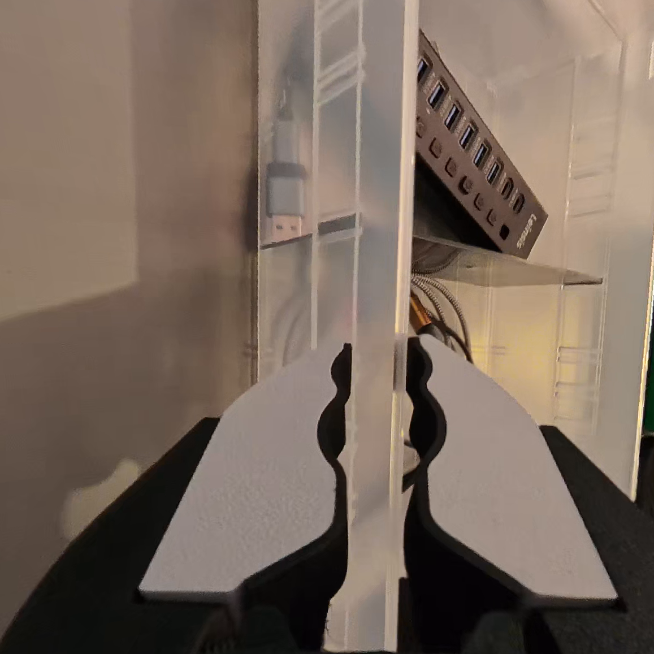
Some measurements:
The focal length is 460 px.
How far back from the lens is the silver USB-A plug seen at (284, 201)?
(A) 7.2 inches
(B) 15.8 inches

A

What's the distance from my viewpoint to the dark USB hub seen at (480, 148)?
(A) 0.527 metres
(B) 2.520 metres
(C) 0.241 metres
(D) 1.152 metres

C

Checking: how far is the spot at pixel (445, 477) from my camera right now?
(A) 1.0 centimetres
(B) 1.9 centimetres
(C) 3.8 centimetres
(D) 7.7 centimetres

D

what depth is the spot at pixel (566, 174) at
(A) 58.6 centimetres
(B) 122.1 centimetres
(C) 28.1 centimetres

C

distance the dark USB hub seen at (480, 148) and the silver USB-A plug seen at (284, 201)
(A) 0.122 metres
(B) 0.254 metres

A

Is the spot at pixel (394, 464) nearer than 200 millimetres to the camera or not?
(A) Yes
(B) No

A

